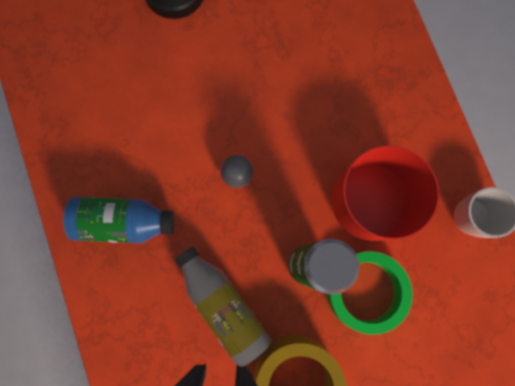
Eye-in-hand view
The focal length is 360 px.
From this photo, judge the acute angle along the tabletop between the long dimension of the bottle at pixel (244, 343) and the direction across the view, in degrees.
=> 54°
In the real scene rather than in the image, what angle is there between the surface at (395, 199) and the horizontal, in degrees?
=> 0°
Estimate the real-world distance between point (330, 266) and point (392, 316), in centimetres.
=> 16.2 cm
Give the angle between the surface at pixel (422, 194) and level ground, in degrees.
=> 88°
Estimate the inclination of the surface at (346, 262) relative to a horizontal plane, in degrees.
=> 0°
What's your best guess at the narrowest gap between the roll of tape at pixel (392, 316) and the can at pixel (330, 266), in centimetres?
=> 0.4 cm
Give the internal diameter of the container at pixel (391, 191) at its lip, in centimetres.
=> 10.7 cm
